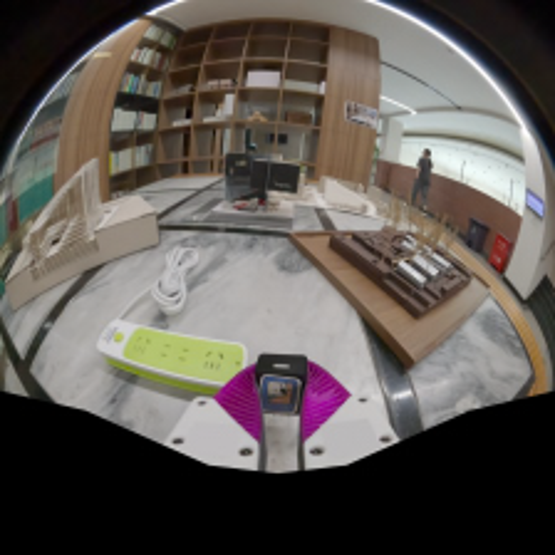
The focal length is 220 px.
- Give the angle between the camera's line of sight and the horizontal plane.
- 33°
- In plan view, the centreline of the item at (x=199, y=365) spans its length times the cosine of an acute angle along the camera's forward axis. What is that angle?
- 89°
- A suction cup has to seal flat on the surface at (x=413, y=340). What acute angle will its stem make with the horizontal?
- 90°
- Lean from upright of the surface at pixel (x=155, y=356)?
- 90°
